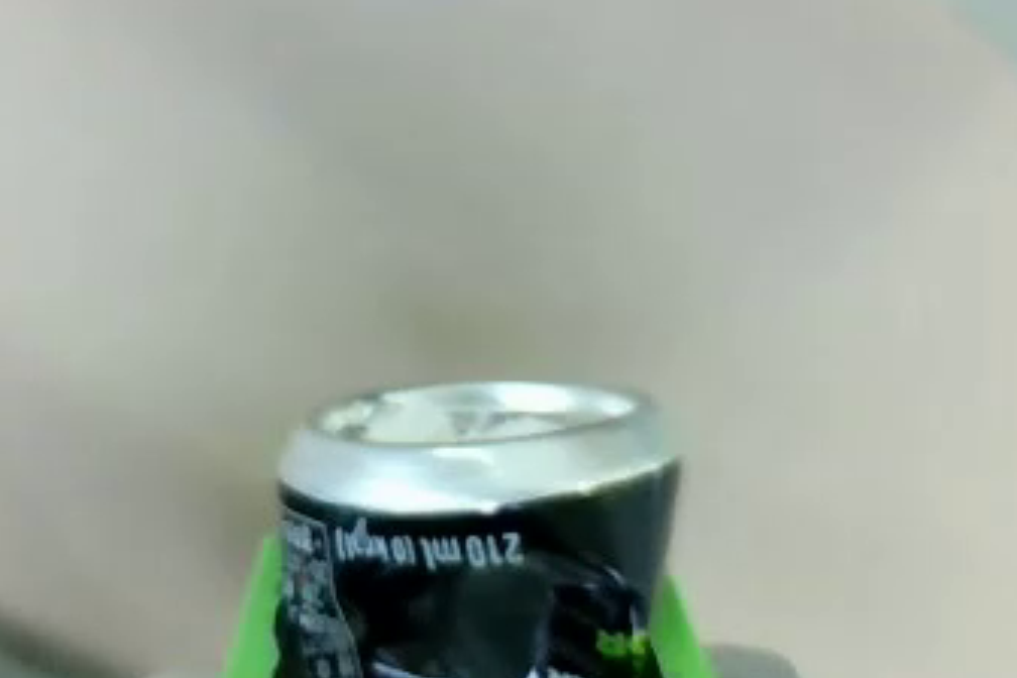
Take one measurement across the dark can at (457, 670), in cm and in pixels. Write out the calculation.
Physical span ≈ 4.3 cm
Edges: (286, 670), (655, 670)
Apparent span = 655 - 286 = 369 px
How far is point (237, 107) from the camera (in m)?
0.26
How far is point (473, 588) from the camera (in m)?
0.11
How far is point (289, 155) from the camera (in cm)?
26.2
